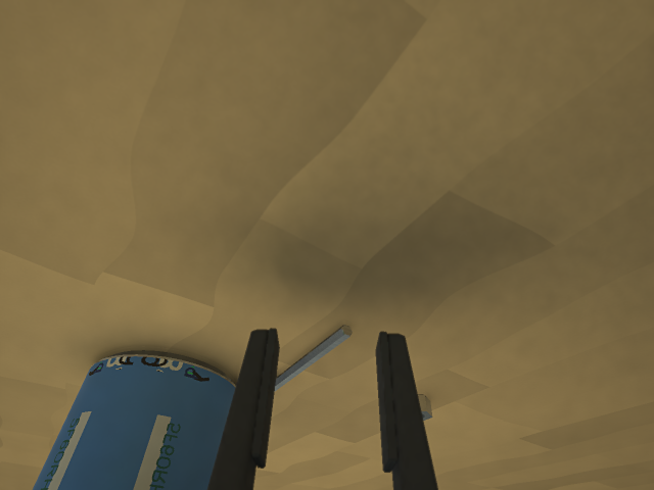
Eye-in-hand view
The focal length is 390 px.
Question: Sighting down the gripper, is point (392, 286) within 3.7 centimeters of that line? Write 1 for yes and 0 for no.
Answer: 1

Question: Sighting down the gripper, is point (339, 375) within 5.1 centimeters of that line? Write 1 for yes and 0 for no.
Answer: 0

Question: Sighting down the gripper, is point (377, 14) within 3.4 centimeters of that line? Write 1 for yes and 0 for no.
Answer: 0

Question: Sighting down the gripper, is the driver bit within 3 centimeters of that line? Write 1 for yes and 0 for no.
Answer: 0

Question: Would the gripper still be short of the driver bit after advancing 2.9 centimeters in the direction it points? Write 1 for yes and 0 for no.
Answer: 0

